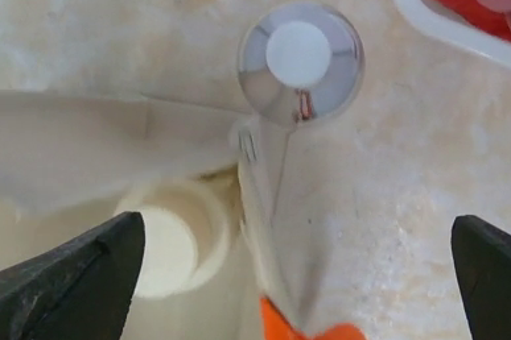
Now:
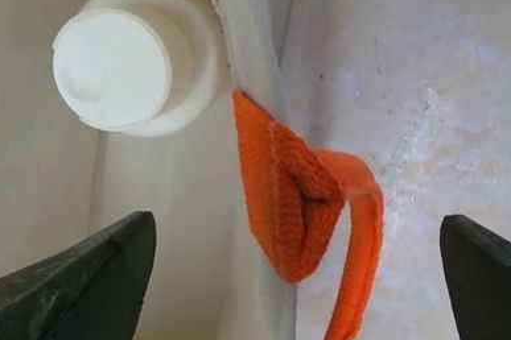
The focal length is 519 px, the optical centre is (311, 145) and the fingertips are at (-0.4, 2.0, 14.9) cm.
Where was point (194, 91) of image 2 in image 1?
[212, 256]
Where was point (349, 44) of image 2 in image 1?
[331, 193]
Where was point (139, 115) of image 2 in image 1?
[176, 282]
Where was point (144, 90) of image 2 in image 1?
[176, 262]
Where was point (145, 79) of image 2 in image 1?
[177, 254]
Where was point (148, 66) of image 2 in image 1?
[180, 245]
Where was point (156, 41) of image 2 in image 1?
[187, 227]
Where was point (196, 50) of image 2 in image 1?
[213, 228]
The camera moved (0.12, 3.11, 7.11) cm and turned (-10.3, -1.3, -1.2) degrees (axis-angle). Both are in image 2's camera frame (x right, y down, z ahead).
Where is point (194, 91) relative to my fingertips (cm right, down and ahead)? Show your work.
In image 1: (212, 256)
Lens distortion: small
Corrected for the turn = (212, 256) rotated by (10.3, 1.3, 1.2) degrees = (225, 159)
Parallax in y = 159 - 91 = 68 px
Pixels from centre = 159 - 145 = 14 px
Depth = (focal length · move down - pixels from centre · move ahead) / parallax = (519 · 3.11 - 14 · 7.11) / 68 = (1614.09 - 99.54) / 68 = 1514.55 / 68 = 22.3 cm
Right of the camera = (x - centre x) · depth / focal length = (194 - 311) · 22.3 / 519 = -5.0 cm
Down from the camera = (y - centre y) · depth / focal length = (91 - 145) · 22.3 / 519 = -2.3 cm
From the fingertips = (right, down, depth) - fingertips = (-5.0, -2.3, 22.3) - (-0.4, 2.0, 14.9) = (-4.6, -4.3, 7.4) cm
Between the fingers? no
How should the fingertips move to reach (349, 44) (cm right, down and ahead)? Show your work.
In image 1: (331, 193)
Lens distortion: small
Corrected for the turn = (331, 193) rotated by (10.3, 1.3, 1.2) degrees = (343, 100)
Parallax in y = 100 - 44 = 56 px
Pixels from centre = 100 - 145 = -45 px
Depth = (focal length · move down - pixels from centre · move ahead) / parallax = (519 · 3.11 - (-45) · 7.11) / 56 = (1614.09 - (-319.95)) / 56 = 1934.04 / 56 = 34.5 cm
Right of the camera = (x - centre x) · depth / focal length = (349 - 311) · 34.5 / 519 = 2.5 cm
Down from the camera = (y - centre y) · depth / focal length = (44 - 145) · 34.5 / 519 = -6.7 cm
From the fingertips = (right, down, depth) - fingertips = (2.5, -6.7, 34.5) - (-0.4, 2.0, 14.9) = (2.9, -8.7, 19.6) cm
Between the fingers? no
